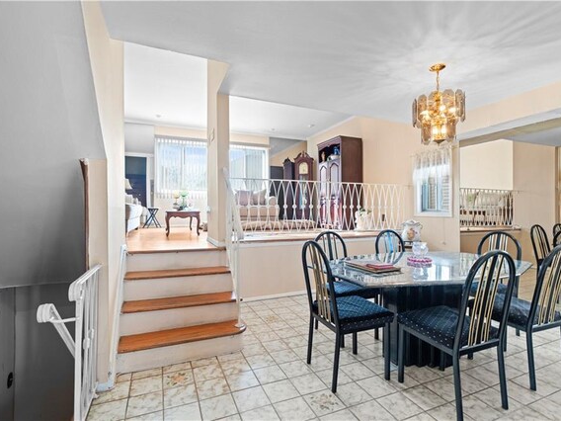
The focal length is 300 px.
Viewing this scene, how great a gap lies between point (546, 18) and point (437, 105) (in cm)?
86

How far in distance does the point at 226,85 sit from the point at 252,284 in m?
2.40

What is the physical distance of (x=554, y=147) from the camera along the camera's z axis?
565 centimetres

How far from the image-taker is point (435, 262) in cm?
250

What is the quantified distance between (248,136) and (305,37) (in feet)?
18.9

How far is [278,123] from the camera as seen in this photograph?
703cm

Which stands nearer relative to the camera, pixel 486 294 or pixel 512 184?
pixel 486 294

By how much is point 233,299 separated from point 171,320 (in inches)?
21.2

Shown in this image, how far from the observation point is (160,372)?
2.18 m

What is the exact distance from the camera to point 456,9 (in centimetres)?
202

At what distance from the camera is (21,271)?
2.57 metres

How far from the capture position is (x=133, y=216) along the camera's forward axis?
15.2 ft

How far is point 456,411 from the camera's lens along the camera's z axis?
63.6 inches

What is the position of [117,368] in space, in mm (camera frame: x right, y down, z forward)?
(-1177, 1133, 2132)

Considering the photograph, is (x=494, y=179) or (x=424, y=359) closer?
(x=424, y=359)

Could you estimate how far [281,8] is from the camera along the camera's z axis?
2.03m

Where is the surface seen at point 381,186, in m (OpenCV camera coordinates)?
(1.94, -0.47, 5.73)

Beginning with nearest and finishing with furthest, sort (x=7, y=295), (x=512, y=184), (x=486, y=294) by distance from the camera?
(x=486, y=294)
(x=7, y=295)
(x=512, y=184)

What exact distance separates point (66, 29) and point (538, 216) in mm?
7470

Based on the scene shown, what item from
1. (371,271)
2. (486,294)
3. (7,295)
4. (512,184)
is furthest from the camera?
(512,184)

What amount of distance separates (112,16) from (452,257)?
3.38 metres

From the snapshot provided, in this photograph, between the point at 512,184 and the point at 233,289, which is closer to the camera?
the point at 233,289

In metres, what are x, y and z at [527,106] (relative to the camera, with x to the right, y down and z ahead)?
(2.82, -1.19, 3.41)
